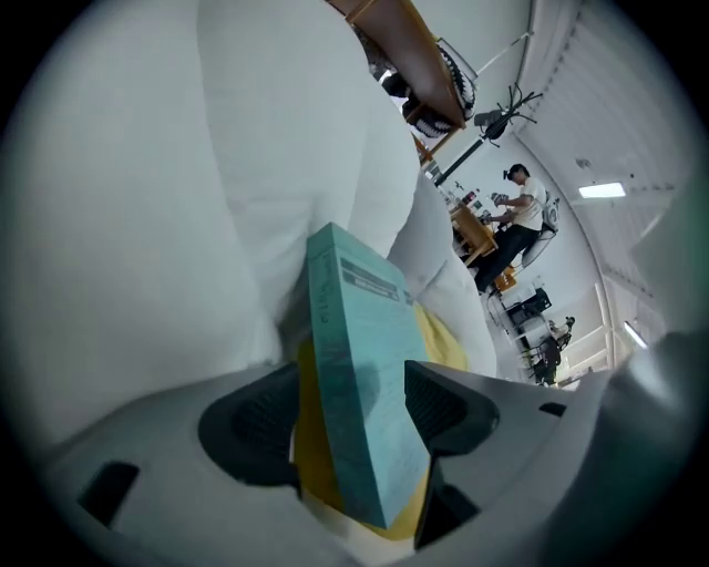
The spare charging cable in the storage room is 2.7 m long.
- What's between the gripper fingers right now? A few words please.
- a teal rectangular box-like object
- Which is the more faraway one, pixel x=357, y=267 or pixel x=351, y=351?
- pixel x=357, y=267
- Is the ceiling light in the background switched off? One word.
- No
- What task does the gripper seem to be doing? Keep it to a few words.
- picking up or placing an object
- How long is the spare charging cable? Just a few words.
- 2.7 m
